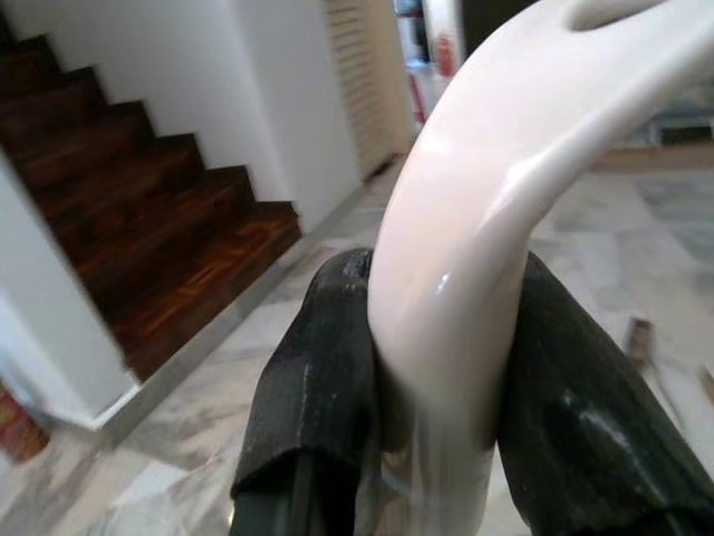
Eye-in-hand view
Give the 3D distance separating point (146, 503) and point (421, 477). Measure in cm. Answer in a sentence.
Measured in 3D, the distance from point (146, 503) to point (421, 477) is 119.9 centimetres.
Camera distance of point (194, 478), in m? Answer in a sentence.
Seen from the camera, point (194, 478) lies at a depth of 1.058 metres.
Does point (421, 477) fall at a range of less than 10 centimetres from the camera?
yes
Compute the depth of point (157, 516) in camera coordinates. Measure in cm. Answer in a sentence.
The distance from the camera to point (157, 516) is 100.1 centimetres.
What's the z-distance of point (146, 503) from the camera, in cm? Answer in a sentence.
The camera sees point (146, 503) at a depth of 103.2 centimetres.
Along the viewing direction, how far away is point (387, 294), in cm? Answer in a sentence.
Relative to the camera, point (387, 294) sits at a depth of 6.0 centimetres.
